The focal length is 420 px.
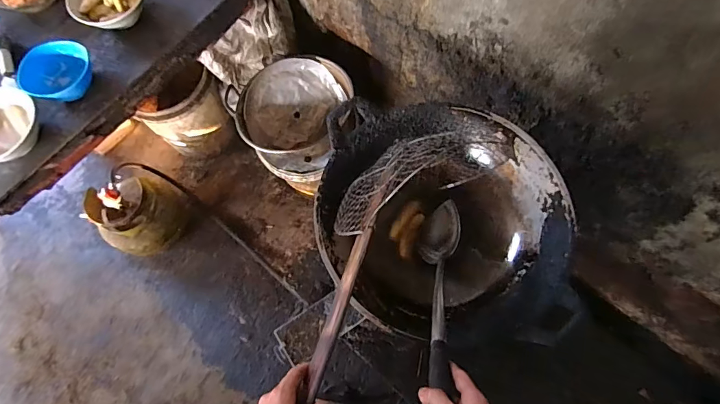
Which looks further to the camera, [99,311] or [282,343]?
[99,311]

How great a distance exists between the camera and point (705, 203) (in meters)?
0.86

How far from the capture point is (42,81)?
0.92m

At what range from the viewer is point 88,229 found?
5.658 feet

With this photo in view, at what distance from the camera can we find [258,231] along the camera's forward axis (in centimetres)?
165.7

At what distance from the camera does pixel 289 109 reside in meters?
1.31

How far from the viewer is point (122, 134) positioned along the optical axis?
6.082 ft

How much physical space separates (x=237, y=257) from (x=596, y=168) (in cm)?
124.7

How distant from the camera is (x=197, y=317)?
1594 mm

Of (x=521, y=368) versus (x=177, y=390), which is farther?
(x=177, y=390)

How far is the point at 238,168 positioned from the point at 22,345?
105.3 centimetres

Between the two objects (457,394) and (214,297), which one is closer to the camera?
(457,394)

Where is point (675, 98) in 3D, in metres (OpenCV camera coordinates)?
(0.547, -0.180, 0.737)

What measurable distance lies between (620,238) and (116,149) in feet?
6.41

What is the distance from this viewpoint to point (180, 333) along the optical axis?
1588 millimetres

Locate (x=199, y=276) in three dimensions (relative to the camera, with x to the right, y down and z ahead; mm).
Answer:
(-619, 288, 1642)

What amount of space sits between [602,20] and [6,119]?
3.769ft

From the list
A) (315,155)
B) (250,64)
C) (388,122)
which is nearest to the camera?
(388,122)

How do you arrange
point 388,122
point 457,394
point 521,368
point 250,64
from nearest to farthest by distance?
point 457,394
point 388,122
point 521,368
point 250,64

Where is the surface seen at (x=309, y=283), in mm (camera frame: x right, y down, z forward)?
(-118, 192, 994)

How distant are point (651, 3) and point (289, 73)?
944 mm

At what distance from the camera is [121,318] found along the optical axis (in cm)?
160.7

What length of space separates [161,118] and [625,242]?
1.48m
